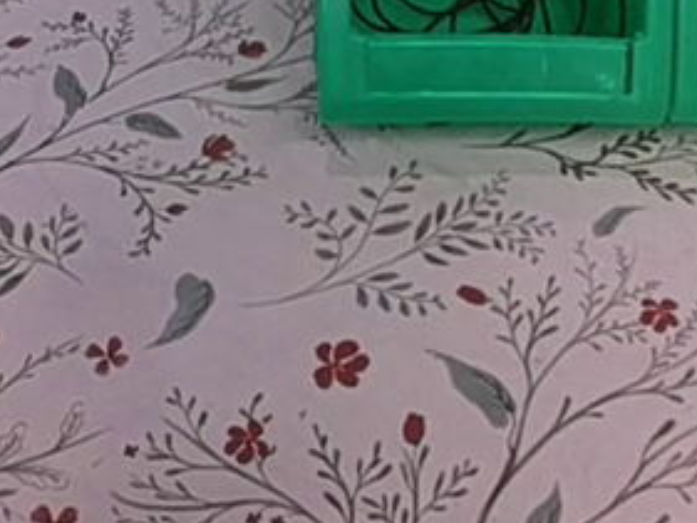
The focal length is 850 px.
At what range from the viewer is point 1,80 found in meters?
0.31

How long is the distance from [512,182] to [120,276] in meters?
0.14

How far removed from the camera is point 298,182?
285mm

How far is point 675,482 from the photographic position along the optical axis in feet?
0.75

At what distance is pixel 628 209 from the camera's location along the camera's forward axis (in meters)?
0.29

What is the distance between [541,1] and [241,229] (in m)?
0.17

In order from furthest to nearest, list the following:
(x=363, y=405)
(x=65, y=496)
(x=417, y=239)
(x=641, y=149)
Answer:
(x=641, y=149) > (x=417, y=239) > (x=363, y=405) > (x=65, y=496)

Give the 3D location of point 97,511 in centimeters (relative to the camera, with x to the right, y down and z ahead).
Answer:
(-6.6, 6.9, 21.6)

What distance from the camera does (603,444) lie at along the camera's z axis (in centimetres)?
23.6

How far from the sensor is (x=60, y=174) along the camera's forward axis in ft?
0.92

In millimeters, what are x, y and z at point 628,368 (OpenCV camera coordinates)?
(86, 34, 251)

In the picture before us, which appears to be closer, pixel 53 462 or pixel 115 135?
pixel 53 462

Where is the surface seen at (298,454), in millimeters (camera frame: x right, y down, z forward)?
(-13, 54, 230)

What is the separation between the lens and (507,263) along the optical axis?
27.0 centimetres

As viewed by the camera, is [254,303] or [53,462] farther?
[254,303]

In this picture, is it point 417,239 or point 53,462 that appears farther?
point 417,239

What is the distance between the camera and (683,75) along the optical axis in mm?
268

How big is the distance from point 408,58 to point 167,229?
0.313 feet

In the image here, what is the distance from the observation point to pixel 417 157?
0.29 meters

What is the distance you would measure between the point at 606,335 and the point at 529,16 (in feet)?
0.48

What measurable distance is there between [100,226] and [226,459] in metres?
0.09

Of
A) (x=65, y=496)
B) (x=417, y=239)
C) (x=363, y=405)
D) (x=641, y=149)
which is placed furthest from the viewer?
(x=641, y=149)
